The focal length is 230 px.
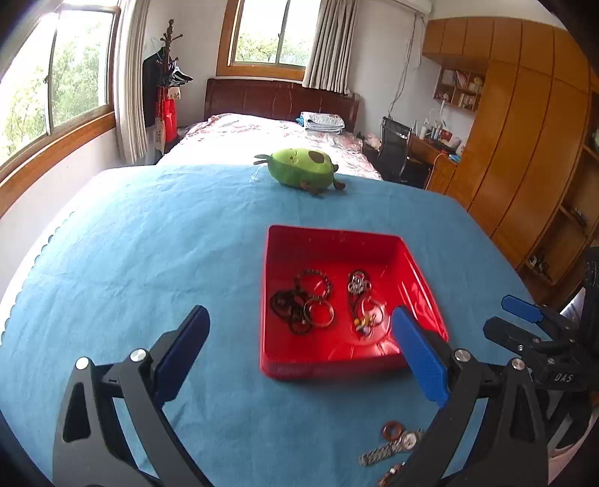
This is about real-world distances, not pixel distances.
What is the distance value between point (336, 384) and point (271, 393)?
0.08 m

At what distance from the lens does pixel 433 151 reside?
6.738ft

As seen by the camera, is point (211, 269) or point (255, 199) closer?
point (211, 269)

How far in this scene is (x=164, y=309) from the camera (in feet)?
0.95

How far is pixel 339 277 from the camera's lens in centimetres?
39.8

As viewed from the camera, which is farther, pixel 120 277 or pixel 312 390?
pixel 120 277

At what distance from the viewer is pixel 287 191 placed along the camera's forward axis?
1.930 feet

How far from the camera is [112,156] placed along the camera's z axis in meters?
1.25

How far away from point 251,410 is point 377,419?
0.522ft

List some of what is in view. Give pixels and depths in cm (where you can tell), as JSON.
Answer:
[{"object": "desk chair", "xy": [393, 146], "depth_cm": 215.5}, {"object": "silver bangle", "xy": [318, 313]}, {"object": "dark beaded bracelet", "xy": [315, 283]}, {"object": "green avocado plush", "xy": [301, 169], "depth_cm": 56.2}, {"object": "gold charm", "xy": [369, 317], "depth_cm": 34.0}, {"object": "metal wristwatch", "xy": [393, 448]}]

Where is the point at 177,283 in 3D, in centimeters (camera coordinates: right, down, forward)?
(-19.6, 5.9, 32.7)

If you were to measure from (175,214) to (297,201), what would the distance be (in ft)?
0.96

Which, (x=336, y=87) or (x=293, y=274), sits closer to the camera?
(x=293, y=274)

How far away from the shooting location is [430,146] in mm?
2104

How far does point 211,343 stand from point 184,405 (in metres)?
0.09

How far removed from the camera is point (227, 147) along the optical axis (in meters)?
1.64

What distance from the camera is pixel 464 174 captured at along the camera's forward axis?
5.524 feet

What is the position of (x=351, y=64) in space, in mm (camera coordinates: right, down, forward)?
(609, -2180, 2067)
